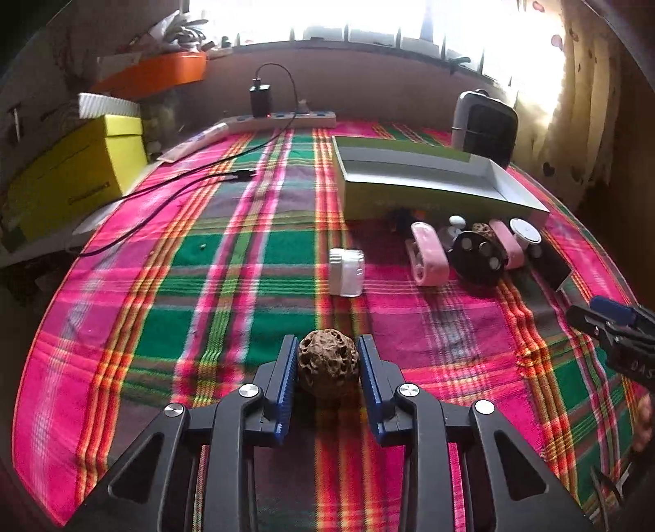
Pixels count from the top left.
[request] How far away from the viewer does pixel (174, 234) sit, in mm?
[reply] 193
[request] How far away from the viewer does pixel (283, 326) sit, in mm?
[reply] 137
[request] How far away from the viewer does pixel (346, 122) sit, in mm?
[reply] 500
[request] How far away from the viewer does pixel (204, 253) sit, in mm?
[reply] 178
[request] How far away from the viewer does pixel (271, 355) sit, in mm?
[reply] 124
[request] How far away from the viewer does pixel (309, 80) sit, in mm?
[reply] 491
